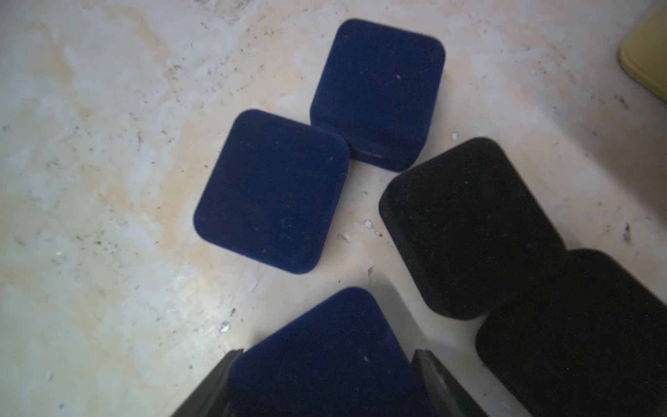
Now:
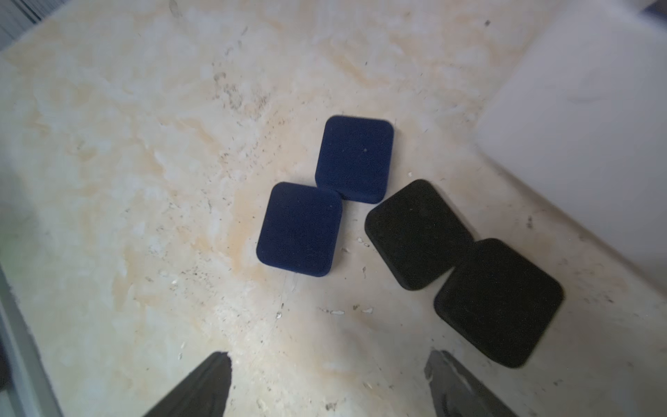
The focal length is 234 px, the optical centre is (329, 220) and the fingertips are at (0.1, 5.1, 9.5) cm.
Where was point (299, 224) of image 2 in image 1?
[273, 181]
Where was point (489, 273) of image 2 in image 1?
[589, 308]
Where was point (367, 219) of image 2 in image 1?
[387, 191]
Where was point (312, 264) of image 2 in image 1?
[287, 252]
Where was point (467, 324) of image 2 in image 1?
[545, 392]
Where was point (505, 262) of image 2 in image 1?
[616, 293]
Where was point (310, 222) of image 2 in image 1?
[292, 181]
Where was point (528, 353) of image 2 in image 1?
out of view
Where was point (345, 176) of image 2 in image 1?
[360, 114]
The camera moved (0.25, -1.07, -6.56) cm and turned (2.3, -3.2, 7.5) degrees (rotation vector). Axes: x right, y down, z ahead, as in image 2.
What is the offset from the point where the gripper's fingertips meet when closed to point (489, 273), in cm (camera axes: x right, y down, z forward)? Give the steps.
Match in image 1: (589, 308)
Lens distortion: small
With the camera's turn undone = (589, 308) rotated by (-2.3, 3.2, -7.5) degrees = (635, 287)
Parallax in x = 635 - 489 = 146 px
Pixels from centre = 635 - 329 = 306 px
Depth = (focal length × move right - pixels from centre × move ahead) / parallax = (234 × 0.25 - 306 × (-6.56)) / 146 = (58.5 - (-2007.36)) / 146 = 2065.86 / 146 = 14.1 cm
Right of the camera ≈ 9.6 cm
Down from the camera ≈ 3.0 cm
From the fingertips = (right, down, depth) - fingertips = (9.6, 3.0, 14.1) - (0.1, 5.1, 9.5) = (9.5, -2.1, 4.6) cm
Between the fingers? no
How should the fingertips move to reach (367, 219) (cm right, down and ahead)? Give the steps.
Match in image 1: (387, 191)
Lens distortion: small
With the camera's turn undone = (387, 191) rotated by (-2.3, 3.2, -7.5) degrees = (397, 192)
Parallax in x = 397 - 367 = 30 px
Pixels from centre = 397 - 329 = 68 px
Depth = (focal length × move right - pixels from centre × move ahead) / parallax = (234 × 0.25 - 68 × (-6.56)) / 30 = (58.5 - (-446.08)) / 30 = 504.58 / 30 = 16.8 cm
Right of the camera = (x - centre x) × depth / focal length = (367 - 329) × 16.8 / 234 = 2.7 cm
Down from the camera = (y - centre y) × depth / focal length = (219 - 220) × 16.8 / 234 = -0.1 cm
From the fingertips = (right, down, depth) - fingertips = (2.7, -0.1, 16.8) - (0.1, 5.1, 9.5) = (2.6, -5.2, 7.3) cm
Between the fingers? no
